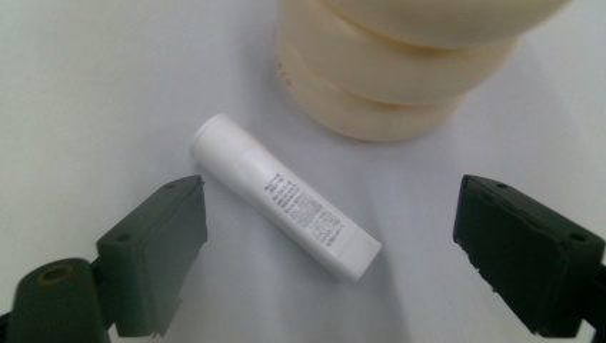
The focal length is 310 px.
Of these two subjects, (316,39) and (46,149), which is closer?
(316,39)

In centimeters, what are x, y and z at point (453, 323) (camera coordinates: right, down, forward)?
(6.6, 6.6, 13.4)

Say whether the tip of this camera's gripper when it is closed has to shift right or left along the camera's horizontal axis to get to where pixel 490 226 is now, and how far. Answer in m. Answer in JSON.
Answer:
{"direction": "right", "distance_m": 0.041}

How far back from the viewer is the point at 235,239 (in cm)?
13.6

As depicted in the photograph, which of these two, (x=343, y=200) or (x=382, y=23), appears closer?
(x=382, y=23)

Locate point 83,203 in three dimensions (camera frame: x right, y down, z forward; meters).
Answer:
(-0.096, 0.014, 0.135)

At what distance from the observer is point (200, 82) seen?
163mm

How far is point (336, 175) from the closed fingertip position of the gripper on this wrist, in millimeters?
41

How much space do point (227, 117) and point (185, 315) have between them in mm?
83

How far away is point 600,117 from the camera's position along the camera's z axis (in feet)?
0.598

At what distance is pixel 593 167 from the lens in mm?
169

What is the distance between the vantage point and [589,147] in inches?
6.85

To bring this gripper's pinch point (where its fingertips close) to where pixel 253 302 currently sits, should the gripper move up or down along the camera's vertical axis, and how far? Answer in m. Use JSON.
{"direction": "down", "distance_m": 0.048}

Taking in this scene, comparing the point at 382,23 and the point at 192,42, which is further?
the point at 192,42

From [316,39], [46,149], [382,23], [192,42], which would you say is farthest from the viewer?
[192,42]

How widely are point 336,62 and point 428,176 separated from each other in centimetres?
7.9

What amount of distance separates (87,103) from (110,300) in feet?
0.410

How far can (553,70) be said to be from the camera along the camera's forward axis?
0.191 metres

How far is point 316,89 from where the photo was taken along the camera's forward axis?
135mm

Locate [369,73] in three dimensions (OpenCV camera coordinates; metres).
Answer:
(0.024, -0.035, 0.111)

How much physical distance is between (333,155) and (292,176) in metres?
0.036

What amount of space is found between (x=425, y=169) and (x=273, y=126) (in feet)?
0.263

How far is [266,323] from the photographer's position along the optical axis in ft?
0.413

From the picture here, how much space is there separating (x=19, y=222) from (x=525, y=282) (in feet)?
0.593

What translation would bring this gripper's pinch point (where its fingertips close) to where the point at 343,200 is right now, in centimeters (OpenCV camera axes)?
(1.1, 0.8, 3.5)

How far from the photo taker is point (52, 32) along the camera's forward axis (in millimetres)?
165

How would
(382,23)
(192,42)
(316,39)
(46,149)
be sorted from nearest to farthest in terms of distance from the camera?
1. (382,23)
2. (316,39)
3. (46,149)
4. (192,42)
